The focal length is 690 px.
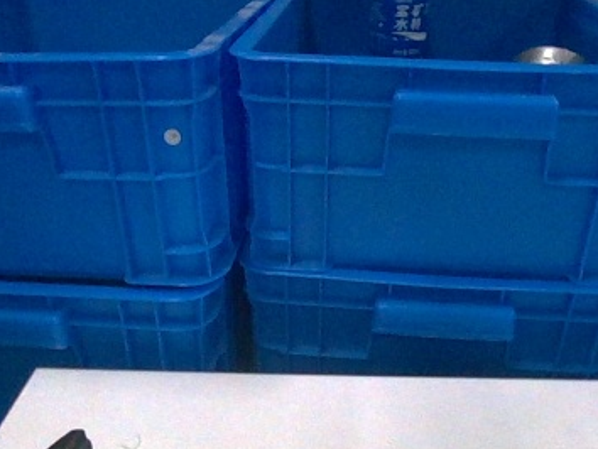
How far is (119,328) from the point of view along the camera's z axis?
49.2 centimetres

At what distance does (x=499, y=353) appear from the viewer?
52.2cm

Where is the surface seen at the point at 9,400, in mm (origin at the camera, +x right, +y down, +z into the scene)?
(-231, 142, 541)

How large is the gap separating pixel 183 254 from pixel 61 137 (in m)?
0.106

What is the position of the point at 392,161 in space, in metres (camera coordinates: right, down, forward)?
(0.063, -0.042, 0.466)

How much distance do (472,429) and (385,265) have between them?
0.135m

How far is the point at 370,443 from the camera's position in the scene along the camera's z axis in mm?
421

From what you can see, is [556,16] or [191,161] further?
[556,16]

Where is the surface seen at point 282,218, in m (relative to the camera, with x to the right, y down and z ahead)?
(-0.012, -0.004, 0.497)

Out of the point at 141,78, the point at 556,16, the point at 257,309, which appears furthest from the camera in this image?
the point at 556,16

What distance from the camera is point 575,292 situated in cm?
49.0

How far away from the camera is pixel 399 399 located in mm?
457

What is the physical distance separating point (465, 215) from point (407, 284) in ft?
0.214

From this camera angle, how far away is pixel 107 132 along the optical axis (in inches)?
16.99

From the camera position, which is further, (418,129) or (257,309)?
(257,309)

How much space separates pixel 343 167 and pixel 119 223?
0.155m

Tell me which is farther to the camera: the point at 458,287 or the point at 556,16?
the point at 556,16

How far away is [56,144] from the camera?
17.39 inches

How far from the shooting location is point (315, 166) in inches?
18.70

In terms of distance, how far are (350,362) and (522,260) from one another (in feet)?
0.513

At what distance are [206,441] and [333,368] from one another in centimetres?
15.2

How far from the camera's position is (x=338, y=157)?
470mm

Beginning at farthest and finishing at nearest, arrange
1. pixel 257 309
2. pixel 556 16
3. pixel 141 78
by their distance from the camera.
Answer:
pixel 556 16, pixel 257 309, pixel 141 78
